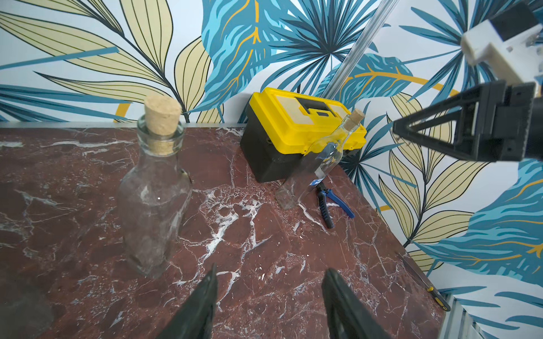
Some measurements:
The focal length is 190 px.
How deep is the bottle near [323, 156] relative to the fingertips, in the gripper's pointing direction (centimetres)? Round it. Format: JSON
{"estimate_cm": 29}

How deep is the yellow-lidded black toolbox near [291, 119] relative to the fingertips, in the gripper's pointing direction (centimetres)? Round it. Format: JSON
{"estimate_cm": 36}

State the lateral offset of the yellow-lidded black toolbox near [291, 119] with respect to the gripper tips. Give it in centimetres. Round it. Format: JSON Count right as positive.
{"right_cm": 5}

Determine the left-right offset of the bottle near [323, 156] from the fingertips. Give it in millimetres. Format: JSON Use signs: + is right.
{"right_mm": 107}

